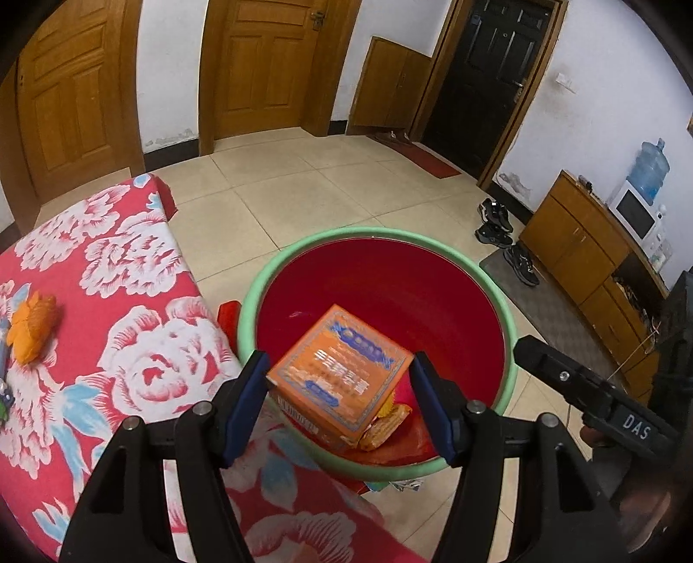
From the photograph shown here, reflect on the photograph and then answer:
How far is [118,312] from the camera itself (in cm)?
13.4

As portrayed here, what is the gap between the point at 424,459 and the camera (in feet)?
0.539

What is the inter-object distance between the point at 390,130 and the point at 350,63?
817 mm

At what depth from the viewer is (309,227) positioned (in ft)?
3.574

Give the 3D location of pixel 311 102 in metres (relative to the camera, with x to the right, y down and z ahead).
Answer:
(-0.241, -1.389, 1.658)

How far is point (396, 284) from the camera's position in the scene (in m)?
0.325

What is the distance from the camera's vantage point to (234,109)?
1399 millimetres

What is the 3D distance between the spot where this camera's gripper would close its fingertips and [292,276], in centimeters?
13.7

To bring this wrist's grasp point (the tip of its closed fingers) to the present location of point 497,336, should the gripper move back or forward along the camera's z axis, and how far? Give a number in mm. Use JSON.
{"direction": "forward", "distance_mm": 96}

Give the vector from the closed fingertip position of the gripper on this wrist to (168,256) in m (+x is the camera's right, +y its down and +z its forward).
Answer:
(-0.134, -0.058, 0.042)

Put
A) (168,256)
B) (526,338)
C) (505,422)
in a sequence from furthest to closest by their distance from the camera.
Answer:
(168,256), (526,338), (505,422)

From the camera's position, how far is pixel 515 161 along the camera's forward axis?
1.577 metres

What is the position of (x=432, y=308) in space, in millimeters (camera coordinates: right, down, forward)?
(111, 27, 320)

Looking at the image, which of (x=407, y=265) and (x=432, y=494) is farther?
(x=432, y=494)

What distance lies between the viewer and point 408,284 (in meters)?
0.320

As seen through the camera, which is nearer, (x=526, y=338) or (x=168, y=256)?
(x=526, y=338)

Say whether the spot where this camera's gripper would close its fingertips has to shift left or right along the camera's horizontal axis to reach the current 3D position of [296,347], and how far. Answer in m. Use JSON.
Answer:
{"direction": "left", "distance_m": 0.019}

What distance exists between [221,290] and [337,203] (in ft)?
2.315

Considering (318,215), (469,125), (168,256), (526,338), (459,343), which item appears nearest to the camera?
(526,338)

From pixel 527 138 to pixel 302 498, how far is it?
226.2 cm

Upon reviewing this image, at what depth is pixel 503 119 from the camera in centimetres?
156.2

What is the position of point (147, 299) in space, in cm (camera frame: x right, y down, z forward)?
(-13.5, 0.9, 14.7)

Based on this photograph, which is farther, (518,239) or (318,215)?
(518,239)

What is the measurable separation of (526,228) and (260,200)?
4.889 feet

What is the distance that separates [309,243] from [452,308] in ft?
0.586

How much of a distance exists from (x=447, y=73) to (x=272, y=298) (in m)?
2.648

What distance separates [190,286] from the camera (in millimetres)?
164
